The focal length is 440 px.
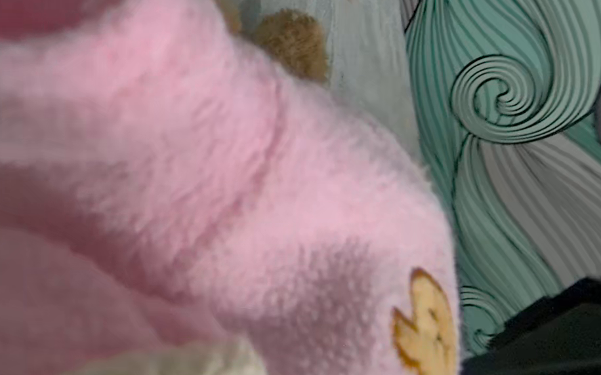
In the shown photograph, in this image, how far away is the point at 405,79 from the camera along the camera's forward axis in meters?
0.609

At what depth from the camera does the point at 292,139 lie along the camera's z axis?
8.6 cm

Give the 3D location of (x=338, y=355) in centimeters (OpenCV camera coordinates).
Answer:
(0.6, 2.7, 8.7)

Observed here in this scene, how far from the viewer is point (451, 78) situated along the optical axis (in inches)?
26.82

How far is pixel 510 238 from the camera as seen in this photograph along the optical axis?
0.727 meters

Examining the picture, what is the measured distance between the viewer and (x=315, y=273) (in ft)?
0.298

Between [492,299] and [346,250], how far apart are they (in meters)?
0.736

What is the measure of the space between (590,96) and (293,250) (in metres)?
0.647

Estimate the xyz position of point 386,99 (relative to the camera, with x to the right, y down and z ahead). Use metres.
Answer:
(0.098, -0.101, 0.559)

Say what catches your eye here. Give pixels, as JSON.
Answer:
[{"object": "garment", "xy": [181, 162]}, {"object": "bear", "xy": [294, 42]}]

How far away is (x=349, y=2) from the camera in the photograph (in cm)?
47.8

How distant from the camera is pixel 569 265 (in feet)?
2.309

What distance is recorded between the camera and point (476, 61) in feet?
2.162

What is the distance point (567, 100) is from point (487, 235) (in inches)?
8.19

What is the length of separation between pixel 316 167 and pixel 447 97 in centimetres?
64.6
